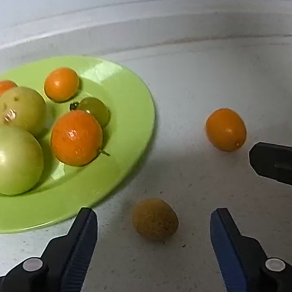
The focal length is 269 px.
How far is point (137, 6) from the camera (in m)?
0.316
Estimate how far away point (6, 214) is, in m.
0.158
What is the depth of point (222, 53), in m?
0.337
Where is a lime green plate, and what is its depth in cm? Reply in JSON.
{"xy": [126, 93], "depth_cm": 24.5}
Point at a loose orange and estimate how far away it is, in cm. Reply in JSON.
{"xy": [225, 129], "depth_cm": 20.0}
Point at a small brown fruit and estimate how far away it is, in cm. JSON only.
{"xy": [154, 220], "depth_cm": 15.2}
